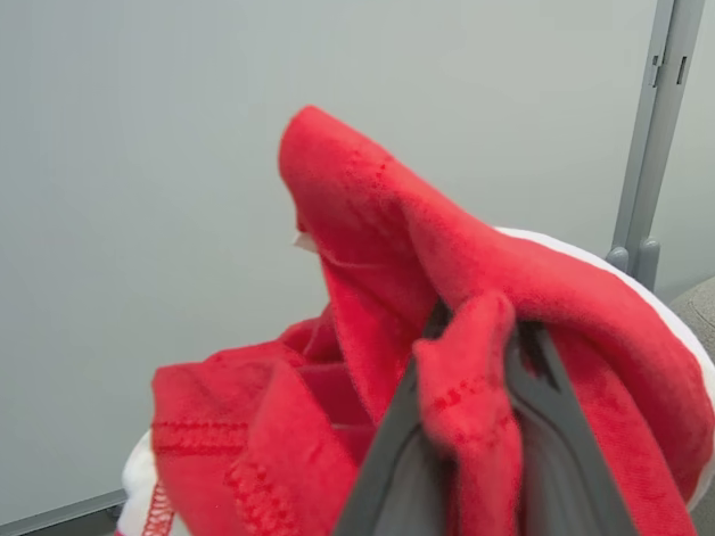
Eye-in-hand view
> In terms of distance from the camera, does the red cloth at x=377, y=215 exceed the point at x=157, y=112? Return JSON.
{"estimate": false}
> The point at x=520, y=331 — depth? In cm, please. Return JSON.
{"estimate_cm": 8.8}
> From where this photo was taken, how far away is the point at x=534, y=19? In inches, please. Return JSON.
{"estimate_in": 21.7}
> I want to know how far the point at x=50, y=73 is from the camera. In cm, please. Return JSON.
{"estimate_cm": 44.9}
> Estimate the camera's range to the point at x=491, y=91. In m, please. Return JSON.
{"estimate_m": 0.571}
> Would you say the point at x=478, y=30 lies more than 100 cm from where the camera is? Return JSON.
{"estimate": false}
